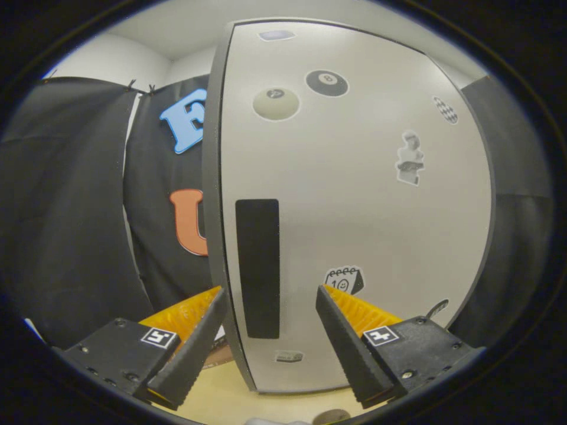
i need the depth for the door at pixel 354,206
19.2 cm
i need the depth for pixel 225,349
43.9 cm
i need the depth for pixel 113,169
55.4 cm
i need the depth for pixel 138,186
66.0 cm
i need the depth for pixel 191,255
67.6 cm
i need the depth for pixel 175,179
66.4 cm
